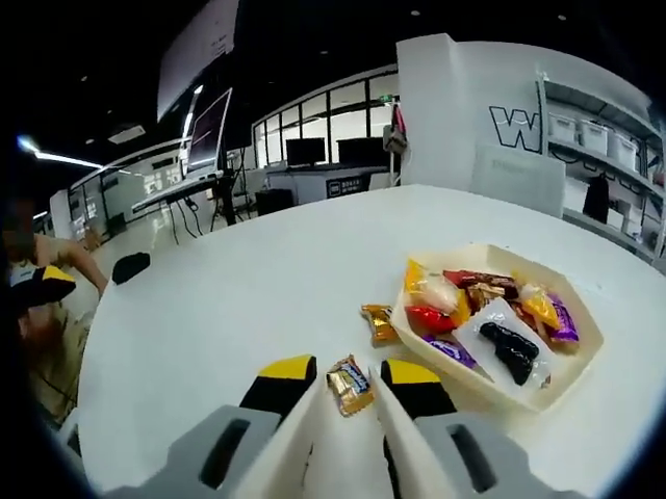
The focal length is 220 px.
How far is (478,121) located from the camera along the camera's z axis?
1.70 meters

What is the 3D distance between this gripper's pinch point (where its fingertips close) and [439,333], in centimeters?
5.9

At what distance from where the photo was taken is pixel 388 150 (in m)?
2.23

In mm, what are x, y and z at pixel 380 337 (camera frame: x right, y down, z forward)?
(26, 58, 159)

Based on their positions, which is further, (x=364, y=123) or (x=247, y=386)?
(x=364, y=123)

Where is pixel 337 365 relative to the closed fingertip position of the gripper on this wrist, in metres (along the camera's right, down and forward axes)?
(-0.017, 0.014, 0.007)

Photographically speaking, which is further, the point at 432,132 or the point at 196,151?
the point at 432,132

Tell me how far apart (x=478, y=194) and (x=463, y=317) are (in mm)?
895

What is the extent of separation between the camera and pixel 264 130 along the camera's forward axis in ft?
14.86

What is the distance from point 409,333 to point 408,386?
0.164ft

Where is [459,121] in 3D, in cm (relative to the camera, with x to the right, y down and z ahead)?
(122.3, -152.0, 178.9)

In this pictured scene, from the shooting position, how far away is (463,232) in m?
0.38

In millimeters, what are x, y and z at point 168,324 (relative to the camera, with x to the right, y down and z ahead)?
(-193, 69, 171)

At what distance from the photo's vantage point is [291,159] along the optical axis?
243.0 centimetres

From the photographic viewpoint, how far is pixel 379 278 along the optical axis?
9.77 inches

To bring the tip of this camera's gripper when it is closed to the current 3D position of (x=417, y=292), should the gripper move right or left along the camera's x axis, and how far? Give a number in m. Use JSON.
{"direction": "right", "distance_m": 0.046}

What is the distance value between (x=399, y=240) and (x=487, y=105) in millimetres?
2498

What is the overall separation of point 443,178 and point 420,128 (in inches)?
25.15

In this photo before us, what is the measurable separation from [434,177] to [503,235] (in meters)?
2.19

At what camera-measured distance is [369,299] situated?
0.698ft

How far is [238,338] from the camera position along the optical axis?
166 millimetres

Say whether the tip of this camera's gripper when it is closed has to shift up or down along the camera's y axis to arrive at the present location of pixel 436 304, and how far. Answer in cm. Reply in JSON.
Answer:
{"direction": "up", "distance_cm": 2.1}

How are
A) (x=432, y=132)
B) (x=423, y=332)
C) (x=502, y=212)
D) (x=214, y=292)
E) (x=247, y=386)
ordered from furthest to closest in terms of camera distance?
(x=432, y=132)
(x=502, y=212)
(x=214, y=292)
(x=423, y=332)
(x=247, y=386)

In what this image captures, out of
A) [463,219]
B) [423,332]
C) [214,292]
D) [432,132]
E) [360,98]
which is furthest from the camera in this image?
[360,98]

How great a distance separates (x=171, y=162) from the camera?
3780 millimetres

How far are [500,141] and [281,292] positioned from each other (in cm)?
258.6

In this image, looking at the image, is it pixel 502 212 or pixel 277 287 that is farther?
pixel 502 212
